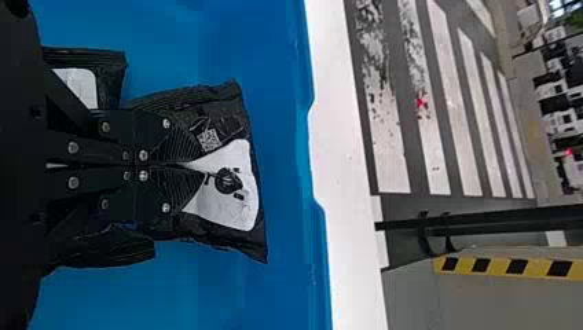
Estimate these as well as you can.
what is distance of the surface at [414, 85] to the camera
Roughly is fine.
Its depth is about 2.46 m.
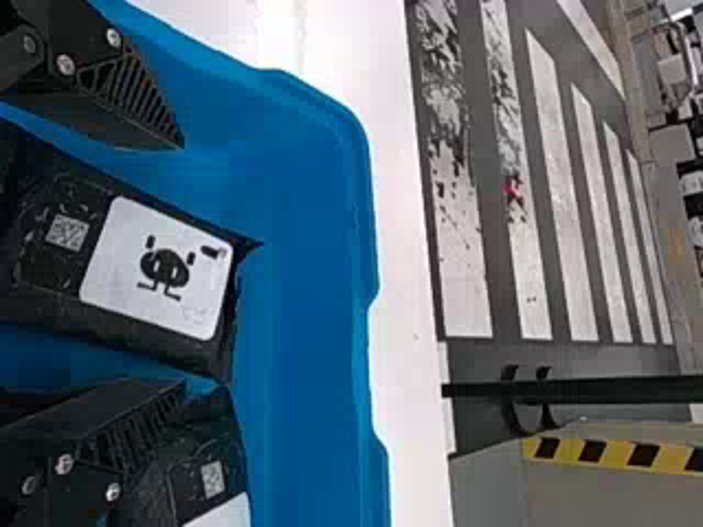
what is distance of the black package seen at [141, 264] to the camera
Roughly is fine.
Its depth is about 0.22 m.
